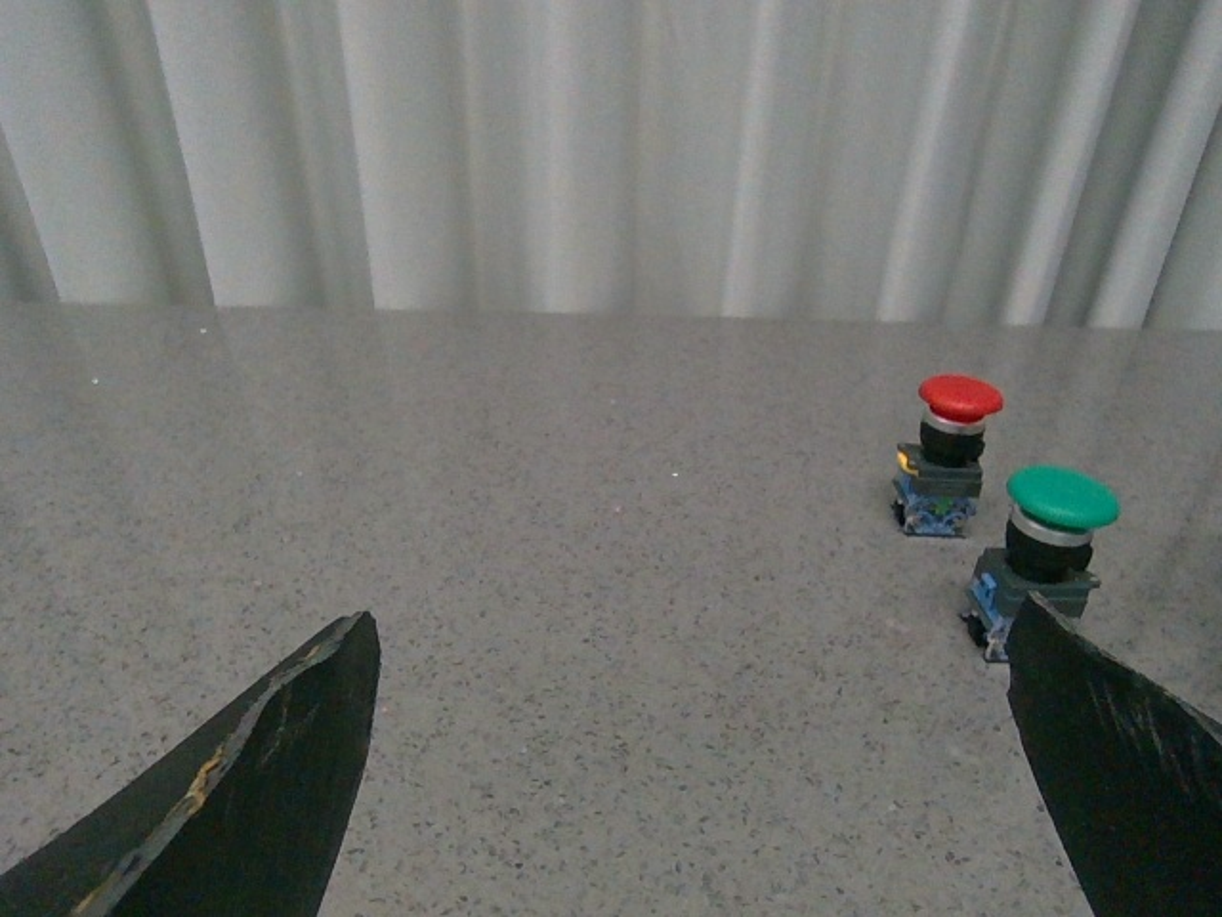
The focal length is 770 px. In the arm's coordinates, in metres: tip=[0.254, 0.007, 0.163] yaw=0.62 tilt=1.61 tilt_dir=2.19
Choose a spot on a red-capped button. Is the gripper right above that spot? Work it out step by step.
Red-capped button: pixel (961, 400)
Going straight down, the gripper lands: below the image
Gap right in the image ≈ 0.158 m
Gap up in the image ≈ 0.249 m
Image right, in the arm's axes = (cos(yaw), sin(yaw)) = (cos(0.62), sin(0.62)) = (0.814, 0.581)
Image up, in the arm's axes = (-sin(yaw), cos(yaw)) = (-0.581, 0.814)
Move = gap right × image right + gap up × image up = 0.158 × (0.814, 0.581) + 0.249 × (-0.581, 0.814) = (-0.016, 0.294) m
New position = tip + move = (0.254, 0.007) + (-0.016, 0.294) = (0.238, 0.301) m
Distance to move = √((-0.016)² + 0.294²) = 0.294 m
Lined up (within 0.02 m)? 0.294 ≥ 0.02, so no
